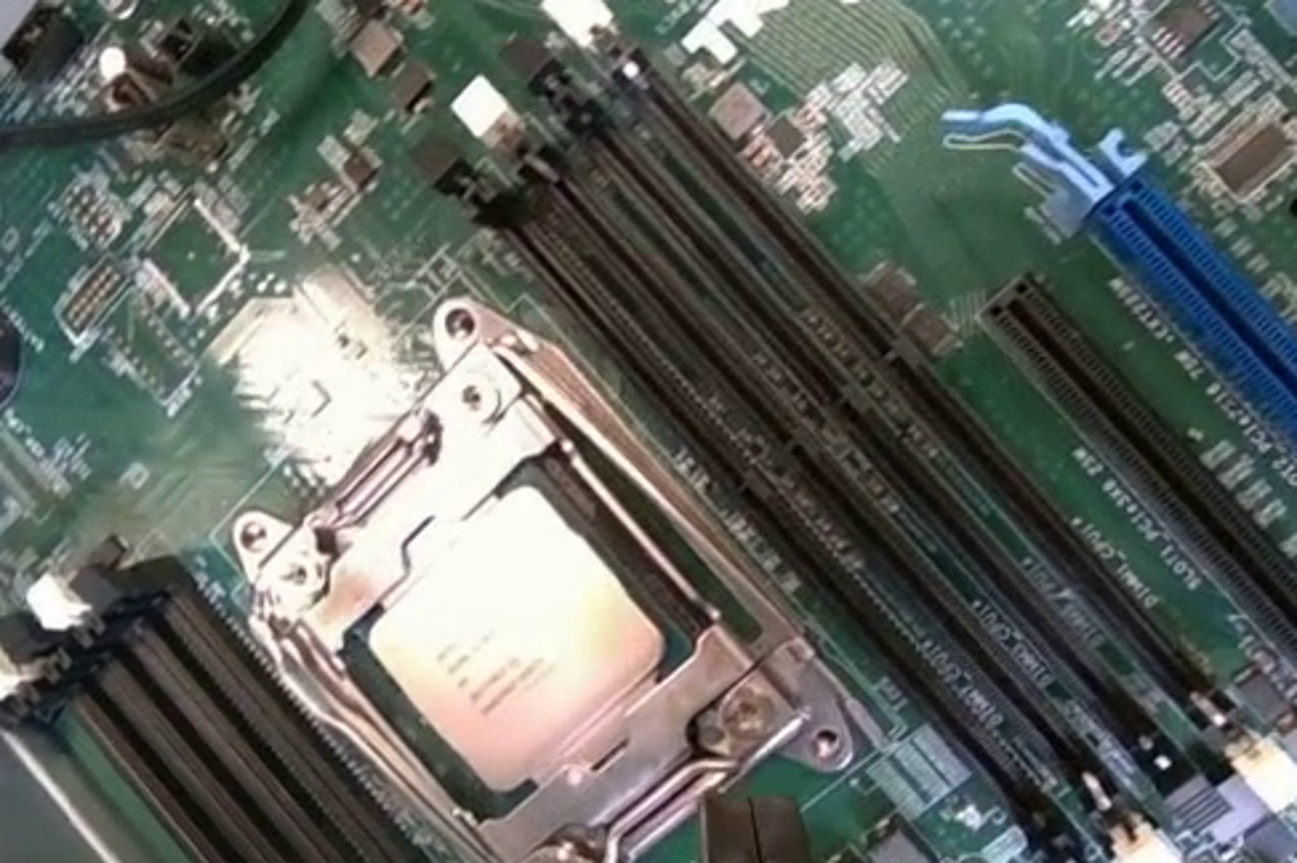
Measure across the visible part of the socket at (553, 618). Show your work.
Physical size ≈ 7.7 cm
Endpoints: (379, 776), (691, 493)
Apparent size = sqrt((691 - 379)^2 + (776 - 493)^2) = 421 px
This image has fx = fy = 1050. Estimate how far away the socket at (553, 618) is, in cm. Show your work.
Distance = focal length * physical size / apparent size = 1050 * 7.7 / 421 = 19.2 cm
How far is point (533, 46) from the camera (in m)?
0.153
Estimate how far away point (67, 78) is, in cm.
19.2
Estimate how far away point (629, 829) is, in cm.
17.9
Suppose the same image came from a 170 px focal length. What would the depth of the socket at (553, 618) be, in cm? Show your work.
Distance = focal length * physical size / apparent size = 170 * 7.7 / 421 = 3.1 cm
